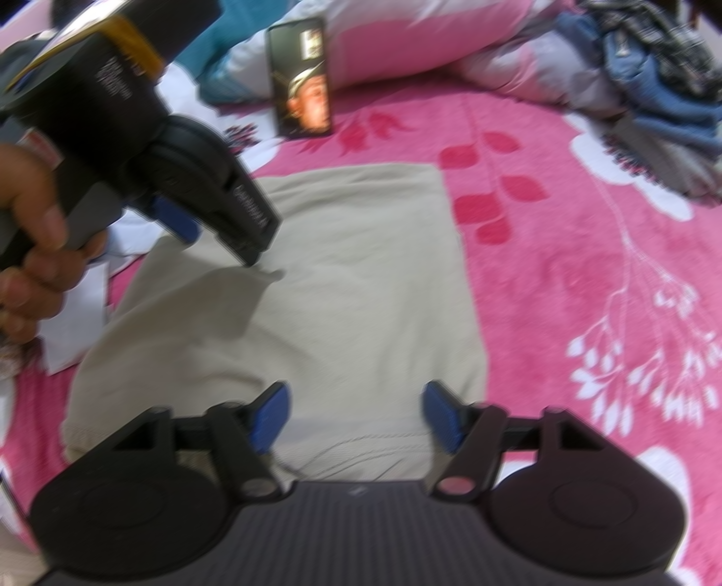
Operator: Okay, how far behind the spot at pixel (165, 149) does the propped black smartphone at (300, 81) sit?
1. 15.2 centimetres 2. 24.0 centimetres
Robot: 2
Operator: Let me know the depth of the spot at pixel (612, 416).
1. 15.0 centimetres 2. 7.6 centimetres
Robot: 1
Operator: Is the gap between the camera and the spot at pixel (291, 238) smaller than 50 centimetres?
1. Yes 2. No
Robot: 1
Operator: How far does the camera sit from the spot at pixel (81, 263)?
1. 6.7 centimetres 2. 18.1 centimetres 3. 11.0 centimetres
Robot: 3
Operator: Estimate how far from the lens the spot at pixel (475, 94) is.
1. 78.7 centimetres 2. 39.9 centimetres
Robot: 2
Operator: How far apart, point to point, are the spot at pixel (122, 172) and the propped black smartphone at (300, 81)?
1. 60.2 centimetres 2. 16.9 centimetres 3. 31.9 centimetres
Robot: 3
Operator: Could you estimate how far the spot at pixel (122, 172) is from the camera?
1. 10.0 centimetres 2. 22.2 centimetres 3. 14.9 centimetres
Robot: 1
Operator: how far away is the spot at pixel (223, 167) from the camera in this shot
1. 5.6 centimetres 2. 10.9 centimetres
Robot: 2
